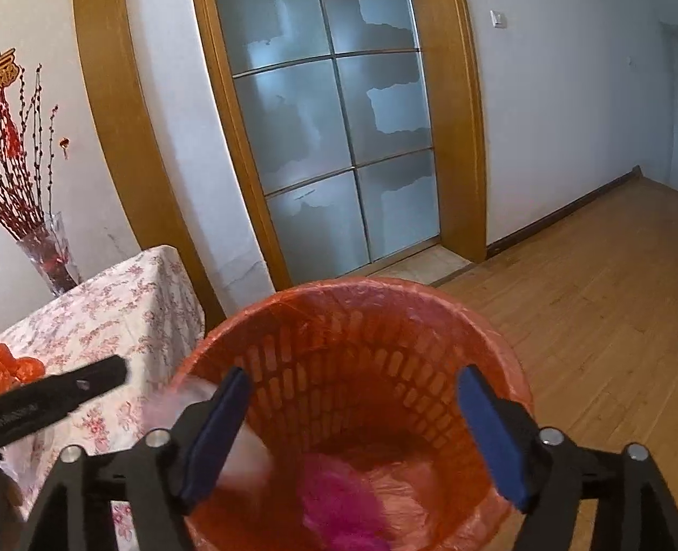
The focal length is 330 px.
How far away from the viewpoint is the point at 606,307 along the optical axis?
1.128 metres

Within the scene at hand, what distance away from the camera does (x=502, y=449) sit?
70 mm

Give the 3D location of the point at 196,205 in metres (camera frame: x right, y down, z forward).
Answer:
(-0.434, -0.214, 0.930)

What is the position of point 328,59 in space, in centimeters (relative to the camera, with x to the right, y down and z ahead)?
(-5.3, -89.2, 116.3)

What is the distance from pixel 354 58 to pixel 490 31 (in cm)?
63.7

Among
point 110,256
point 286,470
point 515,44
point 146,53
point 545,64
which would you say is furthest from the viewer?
point 545,64

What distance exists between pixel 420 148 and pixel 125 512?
168.5 centimetres

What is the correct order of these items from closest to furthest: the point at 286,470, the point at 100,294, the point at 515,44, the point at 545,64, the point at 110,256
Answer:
the point at 286,470 → the point at 100,294 → the point at 110,256 → the point at 515,44 → the point at 545,64

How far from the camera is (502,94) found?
4.061ft

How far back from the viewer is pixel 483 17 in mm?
1022

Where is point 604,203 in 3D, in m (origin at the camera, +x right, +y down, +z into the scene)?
(2.064, -0.588, 1.939)

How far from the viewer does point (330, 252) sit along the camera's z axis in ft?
5.155

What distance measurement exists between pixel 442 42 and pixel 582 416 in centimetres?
154.8

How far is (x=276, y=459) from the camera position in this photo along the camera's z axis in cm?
33.8

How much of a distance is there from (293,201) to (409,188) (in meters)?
0.598

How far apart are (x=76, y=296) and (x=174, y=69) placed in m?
0.673

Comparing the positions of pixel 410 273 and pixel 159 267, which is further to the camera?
pixel 410 273

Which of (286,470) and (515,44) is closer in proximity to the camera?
(286,470)

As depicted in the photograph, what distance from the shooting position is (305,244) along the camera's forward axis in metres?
1.499

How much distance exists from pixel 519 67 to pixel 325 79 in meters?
0.953

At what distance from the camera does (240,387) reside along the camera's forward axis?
0.106 m

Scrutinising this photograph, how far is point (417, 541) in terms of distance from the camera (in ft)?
0.906

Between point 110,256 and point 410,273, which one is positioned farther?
point 410,273
